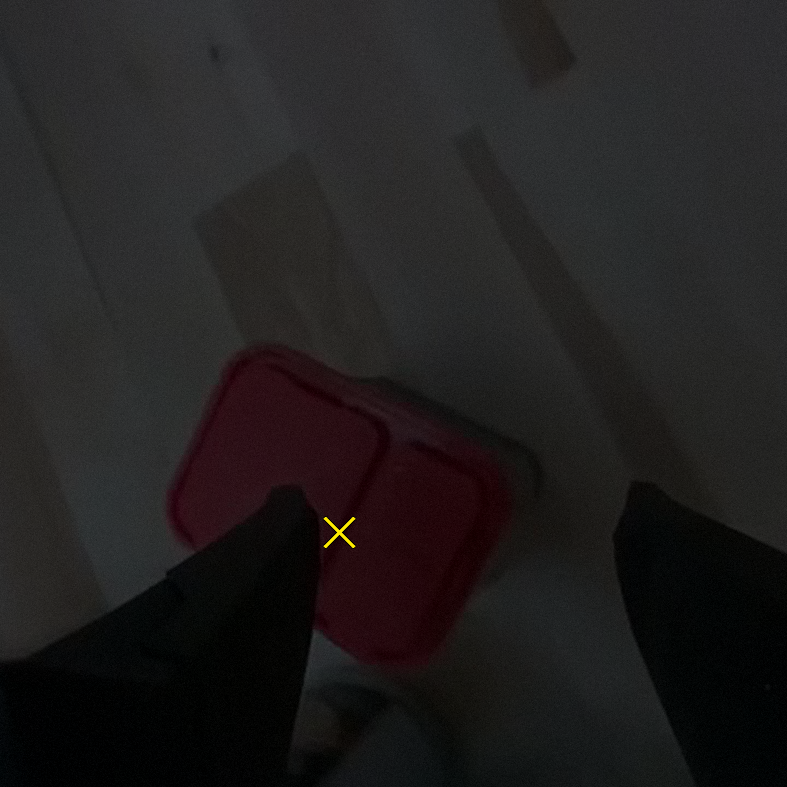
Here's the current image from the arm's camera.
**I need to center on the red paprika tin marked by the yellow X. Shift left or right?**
left

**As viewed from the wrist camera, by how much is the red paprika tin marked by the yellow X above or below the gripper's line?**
down by 2.2 cm

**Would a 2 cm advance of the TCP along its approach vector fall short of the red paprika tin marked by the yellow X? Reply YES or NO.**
YES

